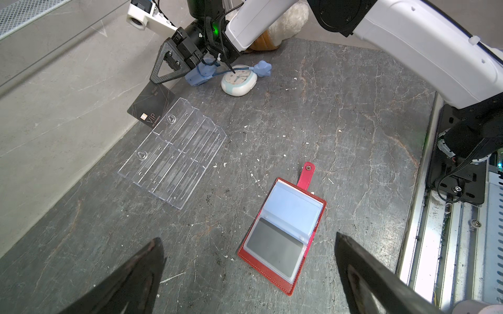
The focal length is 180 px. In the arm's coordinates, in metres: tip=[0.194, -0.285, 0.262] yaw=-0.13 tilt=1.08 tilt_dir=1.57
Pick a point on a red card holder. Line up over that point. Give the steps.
Red card holder: pixel (287, 287)
Spot straight below the gripper: (282, 267)
Offset right in the picture ≈ 0.005 m
Offset up in the picture ≈ -0.024 m
Picture right, in the arm's axes = (cos(yaw), sin(yaw)) = (cos(-0.13), sin(-0.13)) = (0.992, -0.130)
Picture up, in the arm's axes = (-sin(yaw), cos(yaw)) = (0.130, 0.992)
Move = offset right * picture right + offset up * picture up = 0.005 * (0.992, -0.130) + (-0.024) * (0.130, 0.992) = (0.002, -0.024) m
New position = tip + move = (0.194, -0.285) + (0.002, -0.024) = (0.196, -0.309) m
Distance to move = sqrt(0.002^2 + (-0.024)^2) = 0.024 m
Already lined up (within 0.02 m)? 0.024 >= 0.02, so no
